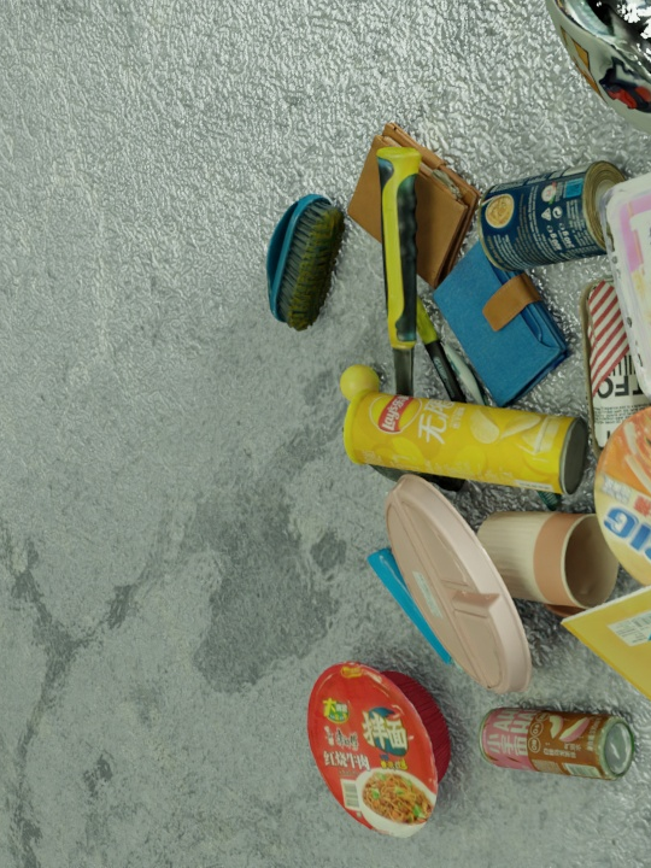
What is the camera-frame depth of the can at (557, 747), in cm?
103.8
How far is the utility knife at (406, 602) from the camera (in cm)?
115.2
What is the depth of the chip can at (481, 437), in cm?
99.1
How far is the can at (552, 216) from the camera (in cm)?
91.2
